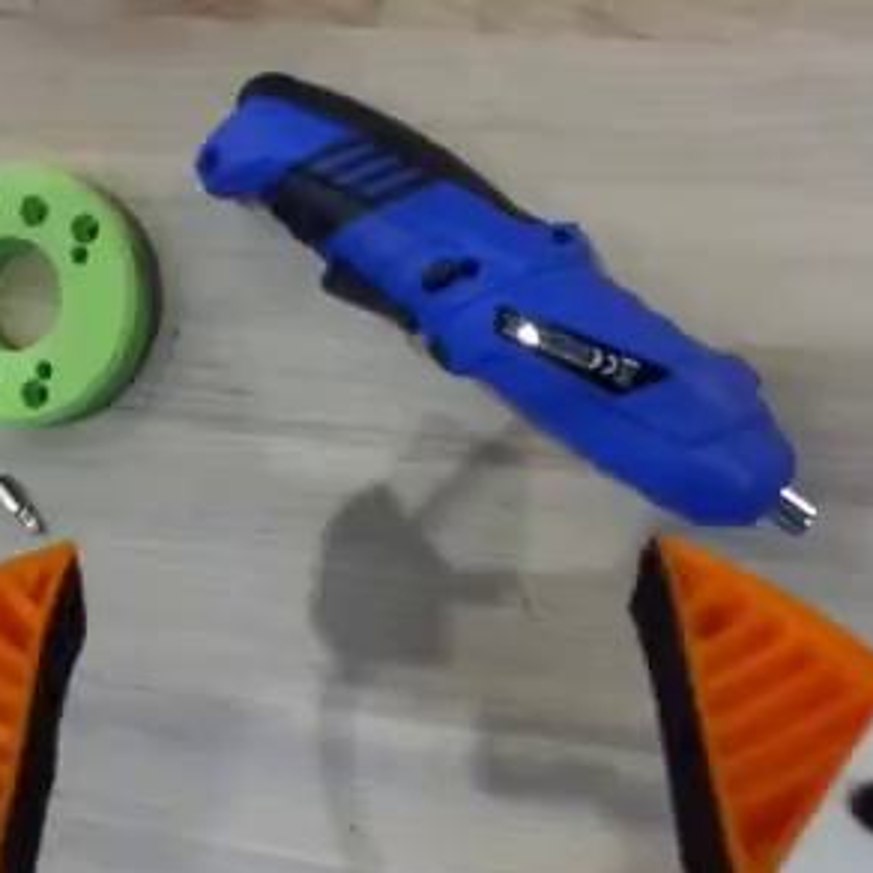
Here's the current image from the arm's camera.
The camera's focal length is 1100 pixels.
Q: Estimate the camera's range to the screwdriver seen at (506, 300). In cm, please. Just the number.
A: 31.2
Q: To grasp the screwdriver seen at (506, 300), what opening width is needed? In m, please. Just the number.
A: 0.054
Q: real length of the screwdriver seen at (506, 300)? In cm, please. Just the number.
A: 19.7
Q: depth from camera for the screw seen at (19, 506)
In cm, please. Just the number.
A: 39.1
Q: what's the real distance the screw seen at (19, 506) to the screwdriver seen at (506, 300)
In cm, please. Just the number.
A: 18.9
